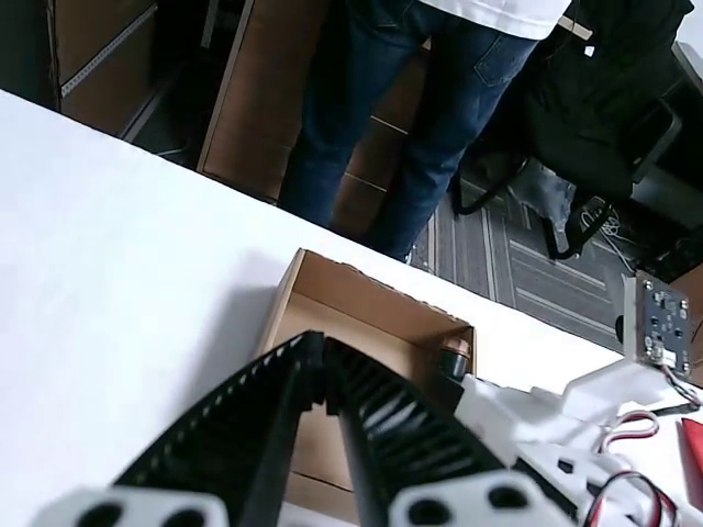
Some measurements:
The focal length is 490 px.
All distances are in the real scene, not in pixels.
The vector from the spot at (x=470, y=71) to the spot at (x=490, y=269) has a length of 103.3 cm.
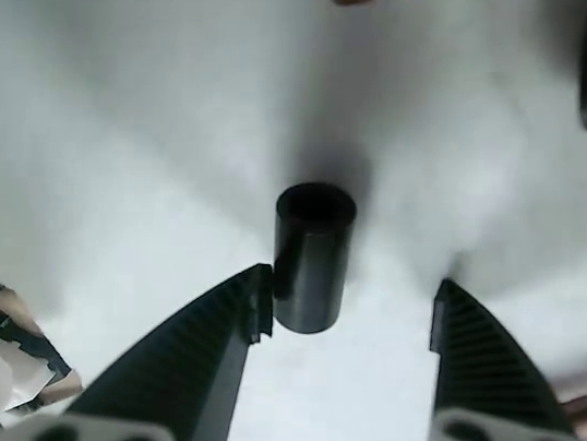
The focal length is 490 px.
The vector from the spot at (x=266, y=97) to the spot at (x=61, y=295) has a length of 13.7 cm.
